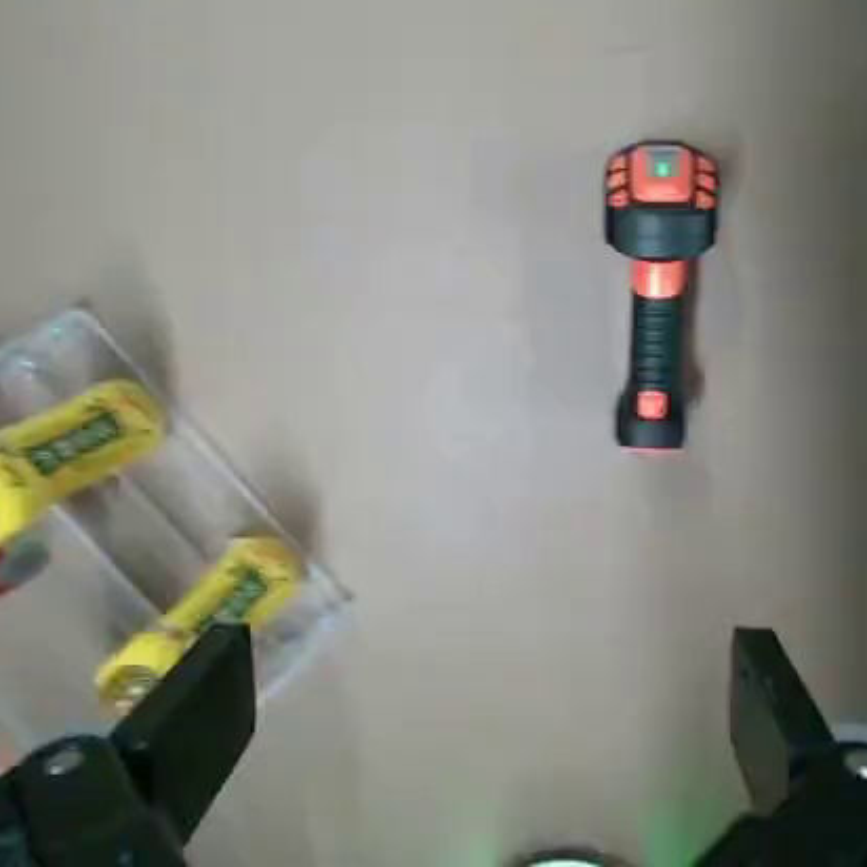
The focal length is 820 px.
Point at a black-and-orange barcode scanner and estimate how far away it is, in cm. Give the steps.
Location: (659, 188)
Opposite edges: (661, 142), (661, 449)
Apparent size = 449 - 142 = 307 px
Real size ≈ 19.3 cm
Depth = focal length * real size / apparent size = 820 * 19.3 / 307 = 51.6 cm
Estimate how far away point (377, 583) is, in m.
0.652
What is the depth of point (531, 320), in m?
0.588
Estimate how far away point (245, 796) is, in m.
0.717
